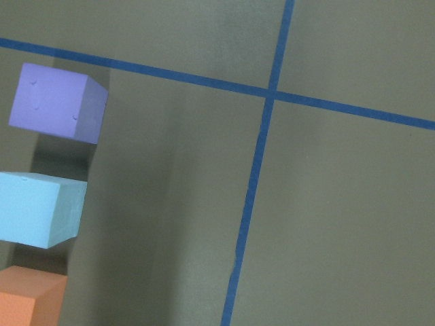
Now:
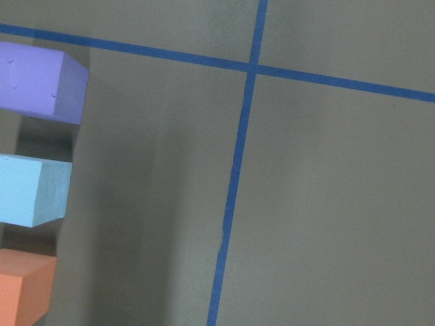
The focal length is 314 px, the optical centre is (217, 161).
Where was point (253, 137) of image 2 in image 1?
[269, 163]
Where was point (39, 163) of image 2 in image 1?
[57, 185]
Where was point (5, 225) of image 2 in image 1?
[17, 244]
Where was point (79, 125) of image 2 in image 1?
[96, 145]
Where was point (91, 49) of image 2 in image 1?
[111, 70]
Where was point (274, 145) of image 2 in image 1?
[290, 171]
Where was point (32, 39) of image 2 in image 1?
[52, 58]
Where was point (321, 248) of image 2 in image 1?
[334, 277]
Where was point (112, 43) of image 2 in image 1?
[132, 64]
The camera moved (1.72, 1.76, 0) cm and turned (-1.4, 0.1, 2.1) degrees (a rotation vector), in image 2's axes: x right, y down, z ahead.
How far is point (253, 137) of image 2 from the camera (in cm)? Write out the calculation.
Same point in image 1: (269, 163)
Lens distortion: small
With the camera's turn undone = (269, 163) rotated by (1.4, -0.1, -2.1) degrees = (268, 153)
Parallax in y = 153 - 137 = 16 px
Pixels from centre = 153 - 161 = -8 px
Depth = (focal length · move down - pixels from centre · move ahead) / parallax = (314 · 1.76 - (-8) · 0) / 16 = (552.64 - 0) / 16 = 552.64 / 16 = 34.5 cm
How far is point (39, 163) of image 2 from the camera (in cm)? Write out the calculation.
Same point in image 1: (57, 185)
Lens distortion: small
With the camera's turn undone = (57, 185) rotated by (1.4, -0.1, -2.1) degrees = (57, 183)
Parallax in y = 183 - 163 = 20 px
Pixels from centre = 183 - 161 = 22 px
Depth = (focal length · move down - pixels from centre · move ahead) / parallax = (314 · 1.76 - 22 · 0) / 20 = (552.64 - 0) / 20 = 552.64 / 20 = 27.6 cm
